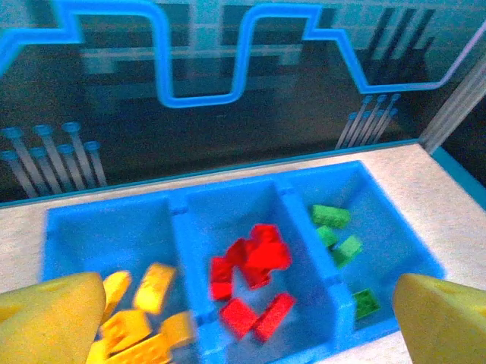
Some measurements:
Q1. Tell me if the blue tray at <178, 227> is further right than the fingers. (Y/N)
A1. N

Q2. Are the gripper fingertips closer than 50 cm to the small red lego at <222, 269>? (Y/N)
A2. Y

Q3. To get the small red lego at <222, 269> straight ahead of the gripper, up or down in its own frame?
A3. down

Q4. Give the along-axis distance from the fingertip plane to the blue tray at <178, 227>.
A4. 225 mm

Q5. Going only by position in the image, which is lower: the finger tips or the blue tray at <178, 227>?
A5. the finger tips

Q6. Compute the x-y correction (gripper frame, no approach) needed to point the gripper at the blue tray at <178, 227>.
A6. left: 84 mm and down: 140 mm

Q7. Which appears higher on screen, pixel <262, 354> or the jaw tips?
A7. the jaw tips

